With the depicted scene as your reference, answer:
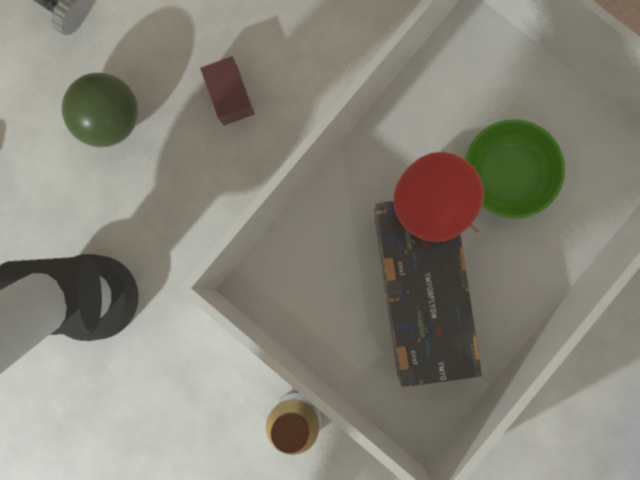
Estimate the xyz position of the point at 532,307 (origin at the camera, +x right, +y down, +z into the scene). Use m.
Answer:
(0.192, 0.061, 0.729)

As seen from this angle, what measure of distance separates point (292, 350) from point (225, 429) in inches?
3.71

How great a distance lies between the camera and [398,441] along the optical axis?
0.724 metres

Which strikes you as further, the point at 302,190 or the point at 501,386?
the point at 302,190

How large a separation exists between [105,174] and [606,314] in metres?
0.478

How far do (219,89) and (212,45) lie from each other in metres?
0.063

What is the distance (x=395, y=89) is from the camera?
29.47 inches

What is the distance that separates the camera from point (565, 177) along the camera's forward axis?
0.737 m

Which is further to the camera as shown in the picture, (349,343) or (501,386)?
(349,343)

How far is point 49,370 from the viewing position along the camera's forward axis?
0.743 metres

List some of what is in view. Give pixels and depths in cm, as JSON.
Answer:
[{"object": "bottle", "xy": [293, 424], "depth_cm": 63.1}, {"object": "box", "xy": [426, 304], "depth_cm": 67.2}]

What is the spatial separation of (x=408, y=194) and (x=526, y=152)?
0.566 feet

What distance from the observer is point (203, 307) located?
0.622 metres

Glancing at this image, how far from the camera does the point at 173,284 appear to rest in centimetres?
74.5

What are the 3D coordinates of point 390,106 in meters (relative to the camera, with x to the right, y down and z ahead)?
(0.065, -0.124, 0.747)

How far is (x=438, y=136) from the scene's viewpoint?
744mm

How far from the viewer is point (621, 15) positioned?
1405 mm
